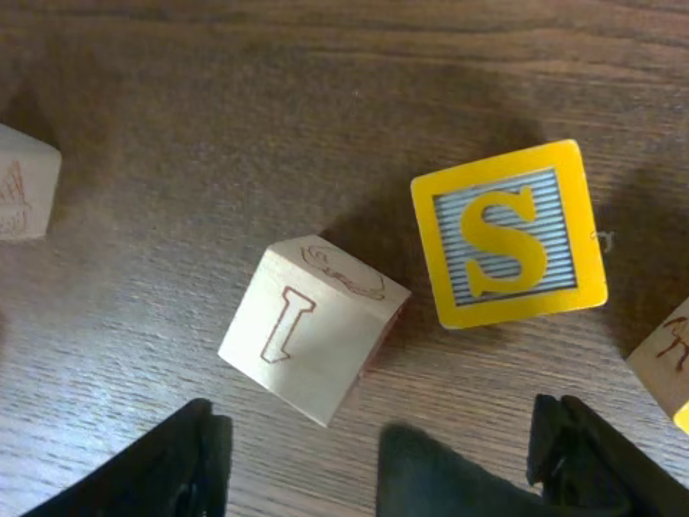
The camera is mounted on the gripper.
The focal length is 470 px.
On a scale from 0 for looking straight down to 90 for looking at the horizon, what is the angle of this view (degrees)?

19

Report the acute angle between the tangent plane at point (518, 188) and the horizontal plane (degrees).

1

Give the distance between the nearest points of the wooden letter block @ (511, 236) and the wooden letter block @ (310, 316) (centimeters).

0.9

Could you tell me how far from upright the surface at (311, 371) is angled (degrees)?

88

